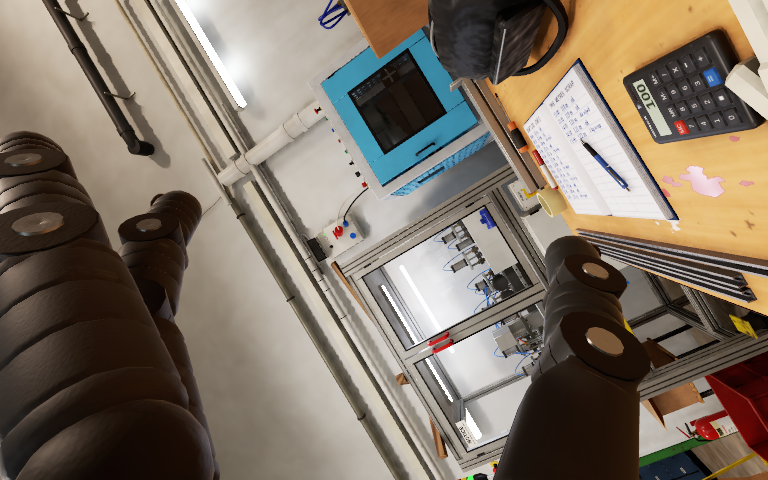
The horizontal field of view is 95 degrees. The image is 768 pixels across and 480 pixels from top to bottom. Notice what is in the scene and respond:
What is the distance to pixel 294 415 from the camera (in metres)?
3.675

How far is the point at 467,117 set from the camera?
209.0 centimetres

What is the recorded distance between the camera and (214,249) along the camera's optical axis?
11.944 feet

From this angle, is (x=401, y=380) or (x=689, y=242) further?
(x=401, y=380)

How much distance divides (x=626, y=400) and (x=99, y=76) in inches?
186.75

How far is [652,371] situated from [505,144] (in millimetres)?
1767

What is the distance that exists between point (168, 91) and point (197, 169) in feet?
2.554

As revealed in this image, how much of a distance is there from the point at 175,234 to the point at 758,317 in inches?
103.31

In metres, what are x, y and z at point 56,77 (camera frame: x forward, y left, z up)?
(3.784, 3.528, 1.751)

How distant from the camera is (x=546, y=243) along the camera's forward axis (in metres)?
1.847

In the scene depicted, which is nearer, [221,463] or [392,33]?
[392,33]

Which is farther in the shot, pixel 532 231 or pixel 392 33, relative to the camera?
pixel 532 231

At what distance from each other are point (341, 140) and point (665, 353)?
8.486 ft

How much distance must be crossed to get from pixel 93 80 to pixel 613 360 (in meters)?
4.707

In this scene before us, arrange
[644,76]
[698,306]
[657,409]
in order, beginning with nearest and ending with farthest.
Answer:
[644,76], [698,306], [657,409]

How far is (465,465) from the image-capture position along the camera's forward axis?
2.205 metres

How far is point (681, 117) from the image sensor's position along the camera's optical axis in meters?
0.399

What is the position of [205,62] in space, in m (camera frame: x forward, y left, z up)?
(3.428, 1.742, 1.732)

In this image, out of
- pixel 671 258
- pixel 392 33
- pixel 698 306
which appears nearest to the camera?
pixel 671 258

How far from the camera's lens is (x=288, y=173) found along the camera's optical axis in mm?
3388

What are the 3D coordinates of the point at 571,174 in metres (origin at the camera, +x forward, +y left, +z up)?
(0.849, -0.453, 0.158)

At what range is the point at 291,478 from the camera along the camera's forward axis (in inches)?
148.40

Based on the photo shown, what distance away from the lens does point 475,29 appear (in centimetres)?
53.3
